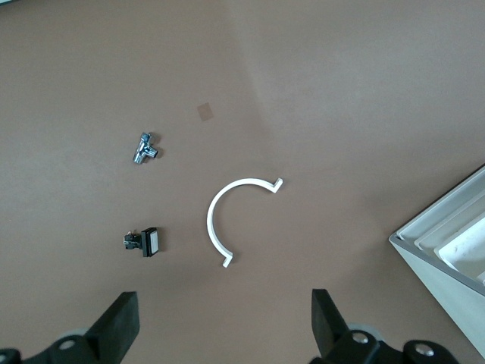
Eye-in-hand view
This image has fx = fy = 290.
Should someone who says the white curved clip appears right of the gripper in the wrist camera view be corrected?
no

If this photo were rotated 90 degrees clockwise, would the bolt located at (423,349) end up nearer the bottom or top?
bottom

If two balls were rolled at equal speed straight from the camera, one to the bolt located at (423,349) and one to the white curved clip, which object would be hit later, the white curved clip or the bolt located at (423,349)?
the white curved clip

A robot reported the bolt located at (423,349) as the less distant object compared with the white curved clip. Was that report accurate?
yes

In a Cartesian frame with y pointing up over the image, would subtracting the y of the bolt located at (423,349) from the y of the white curved clip give a positive or negative number?
positive

Which direction, right or left, do you sweep the white curved clip to get it closer to the gripper, as the camera sees it?
left

